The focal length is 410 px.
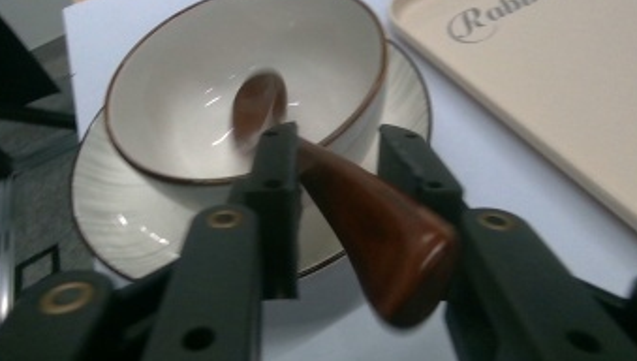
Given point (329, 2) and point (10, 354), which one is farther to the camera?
point (329, 2)

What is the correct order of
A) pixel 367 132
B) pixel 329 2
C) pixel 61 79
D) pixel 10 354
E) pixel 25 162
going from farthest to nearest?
pixel 61 79 → pixel 25 162 → pixel 329 2 → pixel 367 132 → pixel 10 354

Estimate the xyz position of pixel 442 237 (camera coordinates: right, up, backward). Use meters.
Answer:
(0.022, -0.010, -0.073)

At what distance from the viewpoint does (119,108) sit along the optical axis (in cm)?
16.2

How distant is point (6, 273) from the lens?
1.001 metres

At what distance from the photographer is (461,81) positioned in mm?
224

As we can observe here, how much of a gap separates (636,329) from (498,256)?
0.022 m

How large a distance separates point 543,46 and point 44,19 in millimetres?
1800

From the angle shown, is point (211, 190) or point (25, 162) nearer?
point (211, 190)

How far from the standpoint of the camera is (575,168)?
18.0 cm

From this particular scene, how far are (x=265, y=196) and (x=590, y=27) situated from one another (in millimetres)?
252

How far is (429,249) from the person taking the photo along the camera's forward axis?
2.83 inches

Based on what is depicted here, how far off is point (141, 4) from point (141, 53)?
22.1 centimetres

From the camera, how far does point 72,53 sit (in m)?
0.328

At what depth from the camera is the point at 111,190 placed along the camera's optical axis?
0.647ft

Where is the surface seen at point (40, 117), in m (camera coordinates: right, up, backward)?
(-0.840, 0.190, -1.193)

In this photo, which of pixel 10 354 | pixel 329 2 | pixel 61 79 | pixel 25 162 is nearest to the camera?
pixel 10 354

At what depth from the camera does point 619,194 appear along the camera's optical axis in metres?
0.173

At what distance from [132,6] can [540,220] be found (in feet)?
1.197

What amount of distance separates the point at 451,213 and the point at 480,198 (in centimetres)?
11.7

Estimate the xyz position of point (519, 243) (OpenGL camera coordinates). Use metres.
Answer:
(0.034, -0.011, -0.070)

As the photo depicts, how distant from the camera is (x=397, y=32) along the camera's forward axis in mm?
261

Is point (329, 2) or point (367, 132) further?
point (329, 2)
